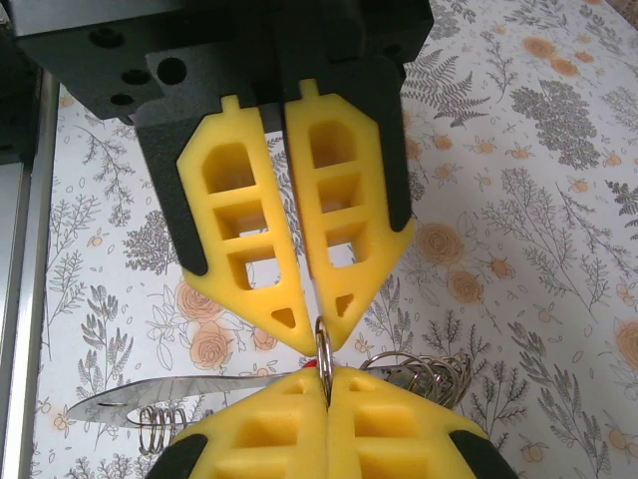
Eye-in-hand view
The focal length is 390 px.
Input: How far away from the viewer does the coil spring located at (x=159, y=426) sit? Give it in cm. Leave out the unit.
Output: 24.6
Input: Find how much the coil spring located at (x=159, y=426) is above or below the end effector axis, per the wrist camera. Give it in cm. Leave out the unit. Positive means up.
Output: -14.0
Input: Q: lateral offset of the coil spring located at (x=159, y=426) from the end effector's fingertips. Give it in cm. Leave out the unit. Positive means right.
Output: -10.4
